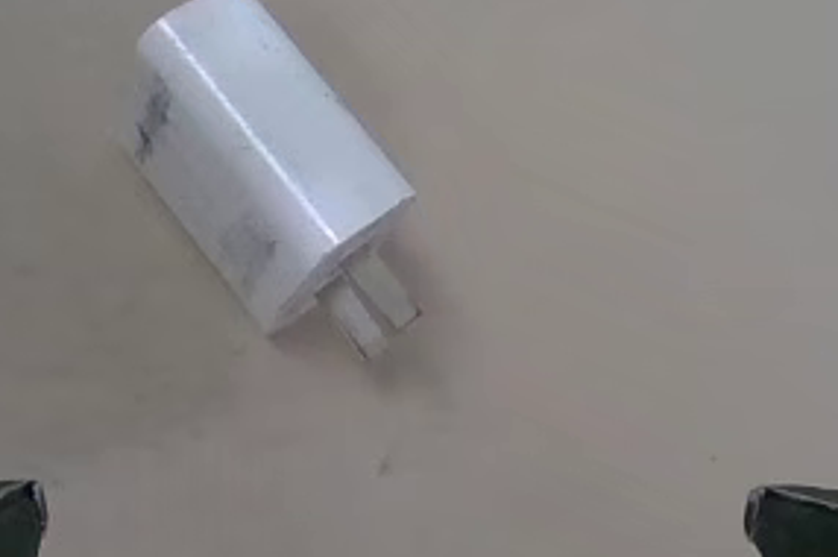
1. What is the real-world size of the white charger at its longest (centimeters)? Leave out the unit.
6.6
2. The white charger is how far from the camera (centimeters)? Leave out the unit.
17.9
